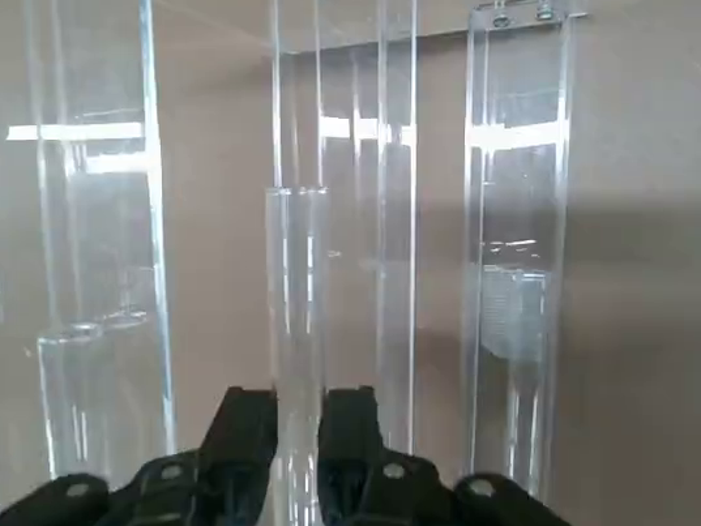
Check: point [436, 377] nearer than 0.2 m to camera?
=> no
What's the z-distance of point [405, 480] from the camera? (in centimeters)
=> 10.0 cm
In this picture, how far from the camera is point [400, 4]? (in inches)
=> 10.4 in
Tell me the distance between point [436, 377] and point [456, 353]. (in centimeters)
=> 2.0 cm
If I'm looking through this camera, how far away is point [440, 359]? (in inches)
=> 11.4 in
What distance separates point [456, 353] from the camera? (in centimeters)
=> 28.4 cm
